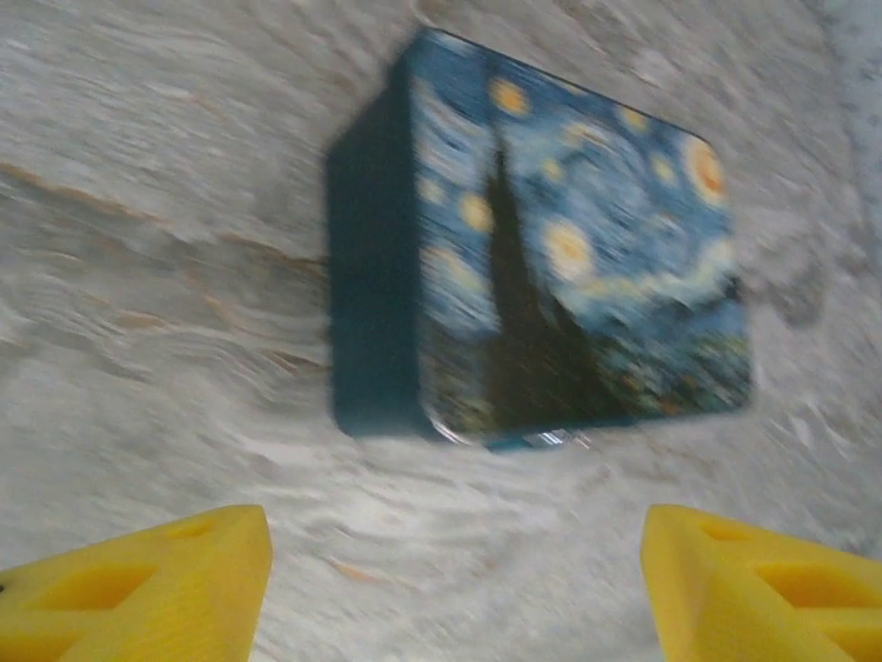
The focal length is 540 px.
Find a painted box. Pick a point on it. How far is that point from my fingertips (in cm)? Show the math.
Where the fingertips would meet: pixel (449, 531), depth ≈ 9.3 cm
Painted box: pixel (531, 261), depth ≈ 17.2 cm
Forward = object depth - fingertip depth = 17.2 - 9.3 = 7.9 cm
Right of the fingertips ≈ 2.8 cm
Down from the fingertips ≈ -5.7 cm
Straight-line distance = √(forward² + right² + down²) = √(7.9² + 2.8² + (-5.7)²) = 10.1 cm
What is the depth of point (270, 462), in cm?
18.9
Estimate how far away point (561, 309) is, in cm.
17.7
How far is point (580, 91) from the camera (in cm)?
20.3
